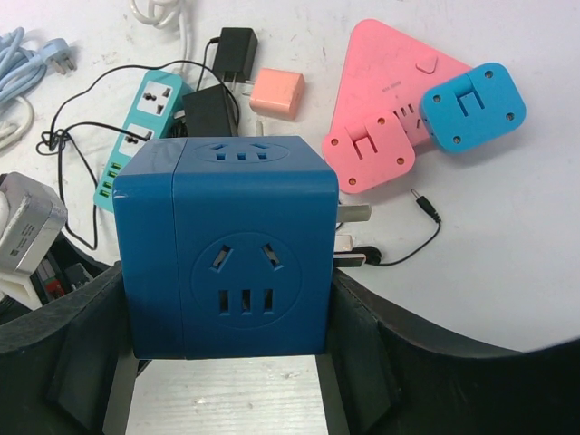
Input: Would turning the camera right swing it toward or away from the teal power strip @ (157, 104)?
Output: away from
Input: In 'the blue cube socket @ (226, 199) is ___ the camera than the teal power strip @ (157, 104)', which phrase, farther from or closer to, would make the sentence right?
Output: closer to
